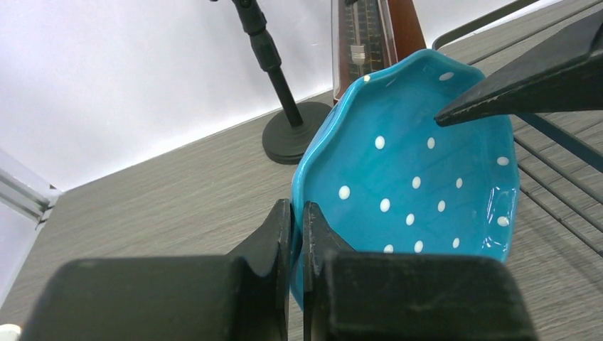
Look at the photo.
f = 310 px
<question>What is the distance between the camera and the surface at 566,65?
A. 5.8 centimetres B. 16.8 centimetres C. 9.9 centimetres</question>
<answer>C.</answer>
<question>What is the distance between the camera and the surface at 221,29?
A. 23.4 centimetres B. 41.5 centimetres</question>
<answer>B.</answer>
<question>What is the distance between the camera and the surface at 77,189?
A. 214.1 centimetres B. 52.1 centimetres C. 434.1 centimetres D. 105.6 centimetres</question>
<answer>B.</answer>
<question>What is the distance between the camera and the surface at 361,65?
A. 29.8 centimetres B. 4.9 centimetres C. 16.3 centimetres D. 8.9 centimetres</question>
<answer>A.</answer>
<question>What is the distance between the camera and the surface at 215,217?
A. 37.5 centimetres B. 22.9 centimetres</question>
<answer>A.</answer>
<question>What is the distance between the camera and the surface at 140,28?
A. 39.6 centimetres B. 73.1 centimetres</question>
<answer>A.</answer>
